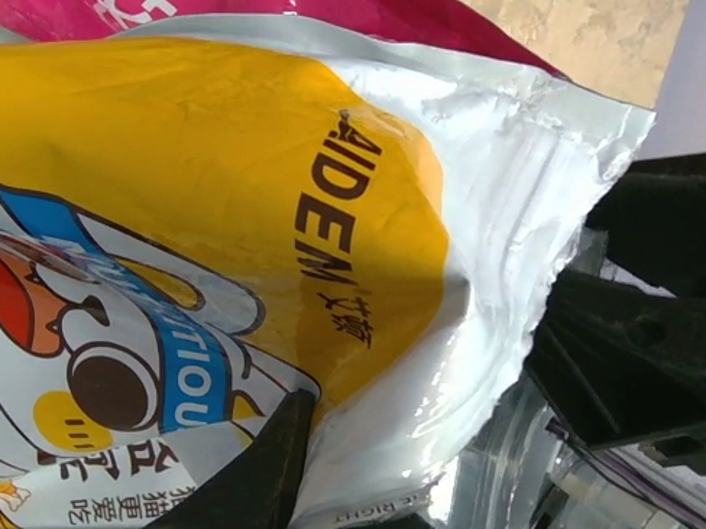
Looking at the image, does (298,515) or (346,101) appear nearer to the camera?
(298,515)

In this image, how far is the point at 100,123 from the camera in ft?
0.363

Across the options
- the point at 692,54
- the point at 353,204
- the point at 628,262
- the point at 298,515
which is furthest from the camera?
the point at 692,54

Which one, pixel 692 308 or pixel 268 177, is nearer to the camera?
pixel 268 177

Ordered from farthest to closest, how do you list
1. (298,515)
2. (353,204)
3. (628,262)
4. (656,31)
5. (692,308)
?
(656,31) → (628,262) → (692,308) → (353,204) → (298,515)

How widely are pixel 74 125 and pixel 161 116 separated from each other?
0.017 m

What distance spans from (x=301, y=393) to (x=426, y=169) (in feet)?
0.197

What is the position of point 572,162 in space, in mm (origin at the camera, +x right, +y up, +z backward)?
(37, 17, -107)

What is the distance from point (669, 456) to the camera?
0.169m

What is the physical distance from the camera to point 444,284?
0.334 ft

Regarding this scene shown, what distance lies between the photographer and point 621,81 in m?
0.670

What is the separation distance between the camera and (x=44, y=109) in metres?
0.112

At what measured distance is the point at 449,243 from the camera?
0.327 feet

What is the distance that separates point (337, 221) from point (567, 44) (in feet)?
1.804

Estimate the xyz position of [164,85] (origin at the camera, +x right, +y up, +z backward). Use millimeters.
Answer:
(-33, 31, -109)

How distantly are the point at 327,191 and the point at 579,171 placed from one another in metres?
0.043

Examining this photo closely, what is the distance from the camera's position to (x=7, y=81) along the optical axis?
113mm

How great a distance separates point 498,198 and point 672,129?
29.75 inches

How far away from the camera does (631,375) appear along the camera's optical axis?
0.568 ft

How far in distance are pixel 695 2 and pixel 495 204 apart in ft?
2.472

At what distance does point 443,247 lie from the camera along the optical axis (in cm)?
10.0

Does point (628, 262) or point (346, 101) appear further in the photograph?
point (628, 262)

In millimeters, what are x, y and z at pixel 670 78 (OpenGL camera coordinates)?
(372, 217, -741)
